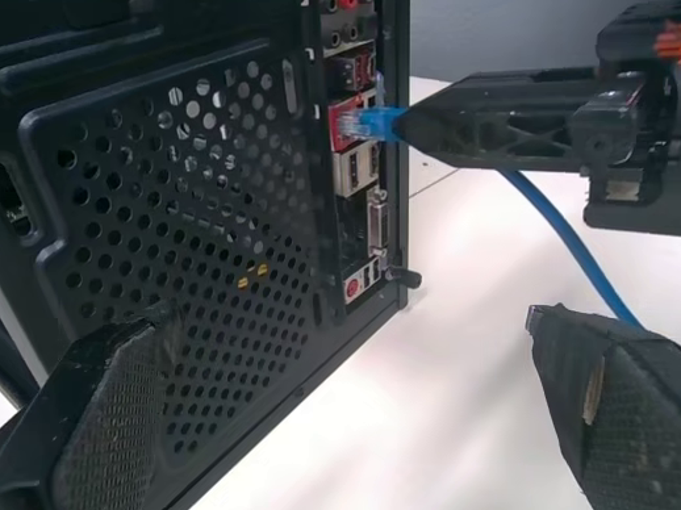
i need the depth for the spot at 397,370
That's 26.6 centimeters.

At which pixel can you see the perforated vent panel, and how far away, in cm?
195,225, 17.0 centimeters

